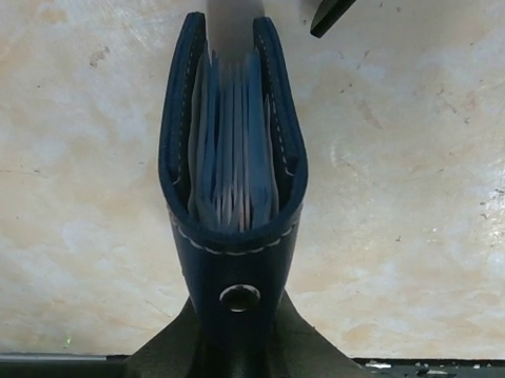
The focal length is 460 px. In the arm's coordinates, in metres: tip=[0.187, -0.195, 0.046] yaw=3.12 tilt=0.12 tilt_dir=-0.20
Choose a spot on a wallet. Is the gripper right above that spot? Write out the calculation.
Wallet: at (233, 151)
Where the gripper would land: (242, 286)
Offset right in the picture: about 0.000 m
Offset up in the picture: about 0.072 m
Picture right, in the arm's axes = (cos(yaw), sin(yaw)) = (cos(3.12), sin(3.12)) = (-1.000, 0.022)
Picture up, in the arm's axes = (-sin(yaw), cos(yaw)) = (-0.022, -1.000)
Move = offset right * picture right + offset up * picture up = 0.000 * (-1.000, 0.022) + 0.072 * (-0.022, -1.000) = (-0.002, -0.072) m
Goal = tip + move = (0.187, -0.195) + (-0.002, -0.072) = (0.185, -0.267) m
Length of the move = sqrt((-0.002)^2 + (-0.072)^2) = 0.072 m
Lined up (within 0.02 m)? 0.072 >= 0.02, so no
